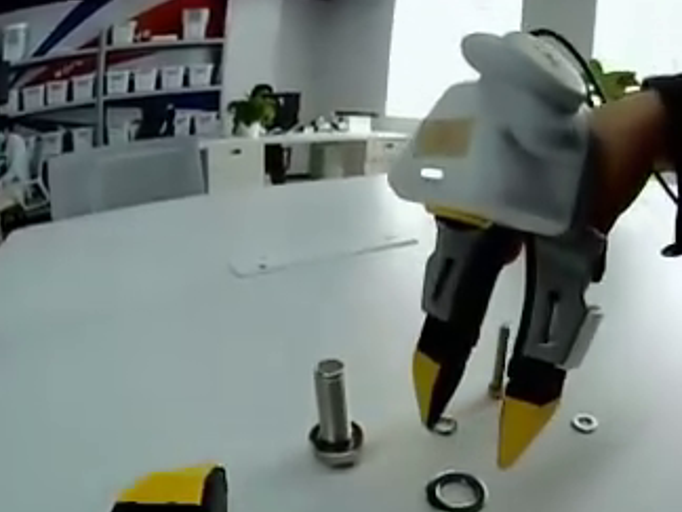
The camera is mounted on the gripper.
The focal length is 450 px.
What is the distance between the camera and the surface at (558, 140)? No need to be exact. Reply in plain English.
That's 132 millimetres.
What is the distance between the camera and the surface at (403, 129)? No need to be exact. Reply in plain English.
That's 4122 millimetres.
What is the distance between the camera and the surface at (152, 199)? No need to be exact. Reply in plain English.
That's 1100 millimetres.
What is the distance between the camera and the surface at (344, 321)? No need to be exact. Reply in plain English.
That's 440 millimetres.
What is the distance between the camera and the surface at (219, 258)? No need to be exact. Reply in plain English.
That's 637 millimetres.
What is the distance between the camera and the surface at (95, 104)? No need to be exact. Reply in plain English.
That's 4237 millimetres.
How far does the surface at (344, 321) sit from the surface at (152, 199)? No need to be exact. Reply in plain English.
Just about 860 millimetres.
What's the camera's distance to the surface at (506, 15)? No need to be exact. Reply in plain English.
Looks like 2934 millimetres.
